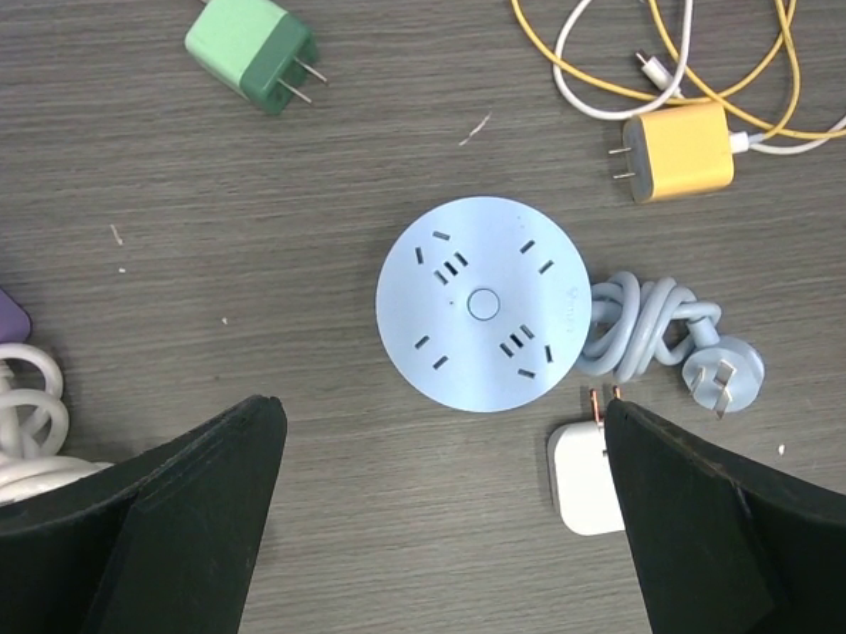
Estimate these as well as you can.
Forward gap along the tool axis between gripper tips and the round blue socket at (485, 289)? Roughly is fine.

That'd be 10 cm.

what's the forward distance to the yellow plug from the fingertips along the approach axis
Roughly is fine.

16 cm along the approach axis.

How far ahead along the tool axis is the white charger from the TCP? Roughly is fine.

Roughly 4 cm.

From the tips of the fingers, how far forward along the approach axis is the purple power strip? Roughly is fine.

Something like 10 cm.

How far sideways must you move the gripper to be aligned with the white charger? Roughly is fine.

From here, 7 cm right.

